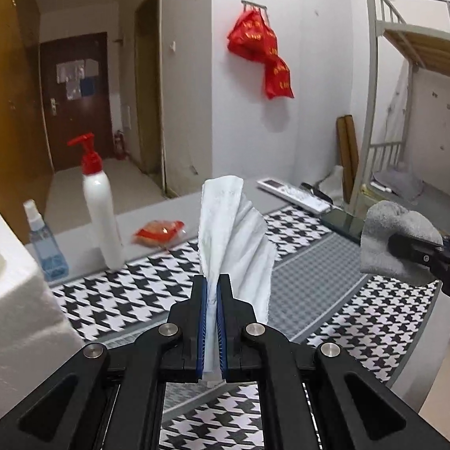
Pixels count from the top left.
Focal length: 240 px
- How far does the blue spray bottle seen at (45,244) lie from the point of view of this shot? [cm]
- Estimated at 30.1cm.
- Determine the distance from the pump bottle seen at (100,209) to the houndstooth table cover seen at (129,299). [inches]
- My estimate is 5.0in.
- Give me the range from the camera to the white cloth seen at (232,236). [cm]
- The white cloth seen at (232,236) sits about 14.1cm away.
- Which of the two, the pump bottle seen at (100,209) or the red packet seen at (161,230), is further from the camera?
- The red packet, it's more distant.
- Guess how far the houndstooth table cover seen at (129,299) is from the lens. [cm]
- About 30.1cm.
